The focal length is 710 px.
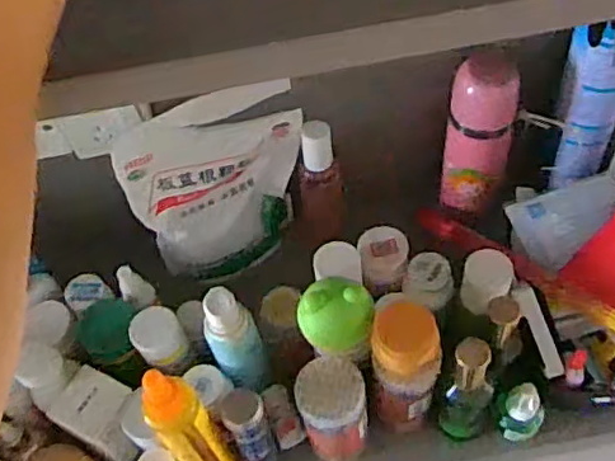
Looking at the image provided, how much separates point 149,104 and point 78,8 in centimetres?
10.6

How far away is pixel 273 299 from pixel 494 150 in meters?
0.275

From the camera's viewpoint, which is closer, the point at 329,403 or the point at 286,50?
the point at 329,403

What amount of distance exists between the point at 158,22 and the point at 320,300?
30.0cm

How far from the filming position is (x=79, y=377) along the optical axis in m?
0.660

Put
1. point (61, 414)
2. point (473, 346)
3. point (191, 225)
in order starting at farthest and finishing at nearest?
point (191, 225), point (61, 414), point (473, 346)

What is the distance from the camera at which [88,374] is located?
0.663 metres

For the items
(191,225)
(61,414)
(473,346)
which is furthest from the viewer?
(191,225)

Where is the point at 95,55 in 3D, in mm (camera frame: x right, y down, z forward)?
(-190, -157, 646)

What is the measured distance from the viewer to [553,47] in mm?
677

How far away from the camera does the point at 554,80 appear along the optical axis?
0.694 metres

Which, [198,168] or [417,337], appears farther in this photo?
[198,168]

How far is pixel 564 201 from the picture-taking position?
27.48 inches

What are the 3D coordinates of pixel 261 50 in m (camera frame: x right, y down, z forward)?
(-0.045, -0.175, 0.695)

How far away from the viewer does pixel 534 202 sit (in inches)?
27.12

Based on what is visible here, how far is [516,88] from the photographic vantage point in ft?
2.221

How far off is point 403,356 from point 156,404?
0.198 meters

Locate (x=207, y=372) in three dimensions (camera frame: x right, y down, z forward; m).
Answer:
(-0.092, 0.132, 0.657)

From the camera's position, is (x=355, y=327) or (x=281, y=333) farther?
(x=281, y=333)

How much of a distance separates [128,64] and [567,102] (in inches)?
16.84

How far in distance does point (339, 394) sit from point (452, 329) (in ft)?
0.566

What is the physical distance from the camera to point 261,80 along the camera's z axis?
700mm

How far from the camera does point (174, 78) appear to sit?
2.239 feet
